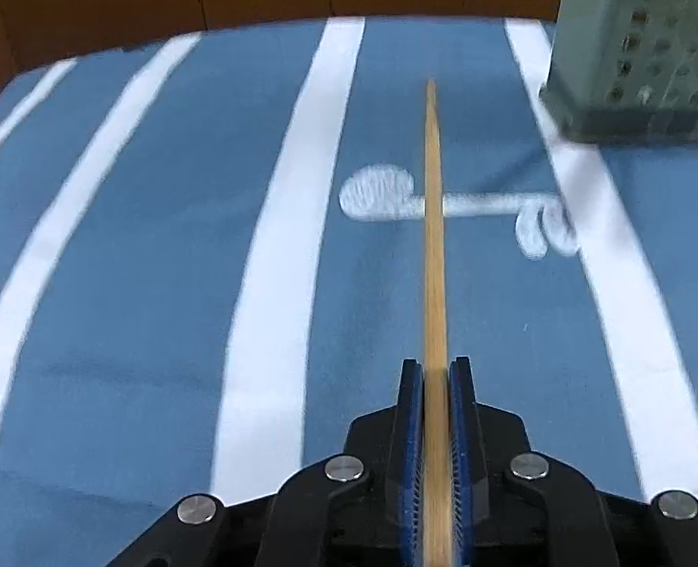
Tell me whether pixel (605, 166) is closer to the camera than pixel (634, 42). Answer: No.
Report the point-to-point distance between pixel (356, 106) and pixel (636, 87). Answer: 0.146 meters.
Looking at this photo, is pixel (636, 87) or pixel (71, 22) farther from where the picture was taken? Answer: Pixel (71, 22).
What is the distance between the camera and pixel (433, 152)? Answer: 0.184 meters.
ok so pixel (356, 106) and pixel (157, 338), which one is further away from the camera in this shot Answer: Pixel (356, 106).
Calculate the distance from pixel (605, 166) to pixel (634, 42). Answer: 0.064 meters.
